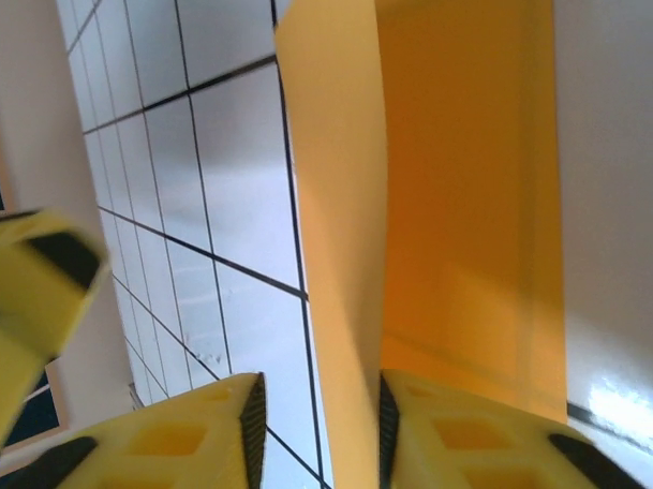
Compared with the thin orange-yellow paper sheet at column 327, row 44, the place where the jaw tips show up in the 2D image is lower.
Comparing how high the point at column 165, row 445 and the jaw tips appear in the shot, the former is lower.
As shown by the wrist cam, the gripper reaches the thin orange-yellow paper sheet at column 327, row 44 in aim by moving up.
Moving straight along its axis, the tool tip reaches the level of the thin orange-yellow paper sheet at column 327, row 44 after 74 millimetres.
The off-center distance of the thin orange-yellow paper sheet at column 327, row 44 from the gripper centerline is 3 millimetres to the right.
